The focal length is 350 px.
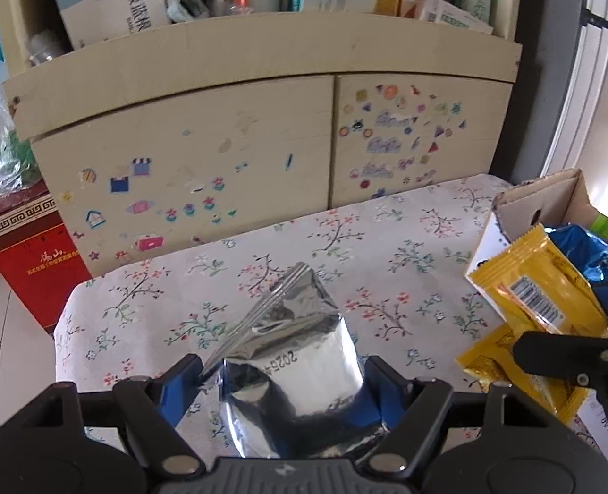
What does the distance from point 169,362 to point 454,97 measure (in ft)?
1.28

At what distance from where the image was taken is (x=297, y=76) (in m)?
0.28

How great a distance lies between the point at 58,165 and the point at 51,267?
32.2 cm

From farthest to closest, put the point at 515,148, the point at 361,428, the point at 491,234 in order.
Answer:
1. the point at 515,148
2. the point at 491,234
3. the point at 361,428

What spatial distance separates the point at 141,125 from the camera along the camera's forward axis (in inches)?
9.87

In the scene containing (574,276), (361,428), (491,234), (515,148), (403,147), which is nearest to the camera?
(361,428)

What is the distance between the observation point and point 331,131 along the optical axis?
33.1 cm

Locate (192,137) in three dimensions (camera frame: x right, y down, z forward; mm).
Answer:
(-92, -94, 276)

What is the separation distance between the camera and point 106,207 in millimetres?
280

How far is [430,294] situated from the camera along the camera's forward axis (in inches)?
11.34

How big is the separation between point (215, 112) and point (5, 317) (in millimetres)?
733

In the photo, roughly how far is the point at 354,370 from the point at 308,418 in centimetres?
2.5

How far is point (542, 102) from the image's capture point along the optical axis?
40.5 cm

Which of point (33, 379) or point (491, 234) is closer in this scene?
point (491, 234)

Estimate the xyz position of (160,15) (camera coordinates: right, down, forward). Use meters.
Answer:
(-0.109, -0.186, 0.217)

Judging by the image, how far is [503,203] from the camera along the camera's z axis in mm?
250

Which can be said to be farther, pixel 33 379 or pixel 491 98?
pixel 33 379

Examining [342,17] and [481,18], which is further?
[481,18]

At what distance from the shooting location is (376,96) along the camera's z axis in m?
0.32

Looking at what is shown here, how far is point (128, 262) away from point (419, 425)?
0.33 meters

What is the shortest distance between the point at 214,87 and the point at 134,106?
0.214 ft

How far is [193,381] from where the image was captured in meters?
0.12

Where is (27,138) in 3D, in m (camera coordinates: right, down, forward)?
(-0.218, -0.093, 0.208)
